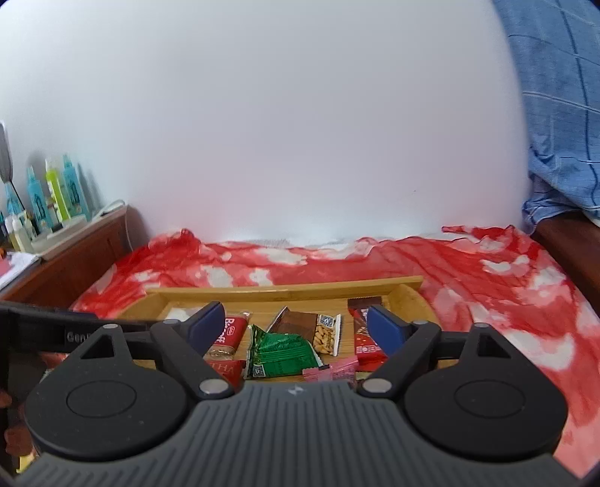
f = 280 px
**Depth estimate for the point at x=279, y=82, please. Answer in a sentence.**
The distance from the camera to the point at x=279, y=82 comes out to 0.476 m.

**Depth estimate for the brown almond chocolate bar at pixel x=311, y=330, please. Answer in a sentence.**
The distance from the camera to the brown almond chocolate bar at pixel x=311, y=330 comes out to 0.266 m.

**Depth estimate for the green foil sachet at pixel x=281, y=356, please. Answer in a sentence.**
The distance from the camera to the green foil sachet at pixel x=281, y=356 comes out to 0.226 m.

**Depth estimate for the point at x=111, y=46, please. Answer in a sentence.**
The distance from the camera to the point at x=111, y=46 comes out to 0.483 m.

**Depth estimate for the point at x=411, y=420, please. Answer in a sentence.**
The distance from the camera to the point at x=411, y=420 comes out to 0.044 m.

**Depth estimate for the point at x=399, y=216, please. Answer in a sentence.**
The distance from the camera to the point at x=399, y=216 comes out to 0.535 m.

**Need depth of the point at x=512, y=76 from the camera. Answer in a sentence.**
Measured from the camera, the point at x=512, y=76 is 0.352 m away.

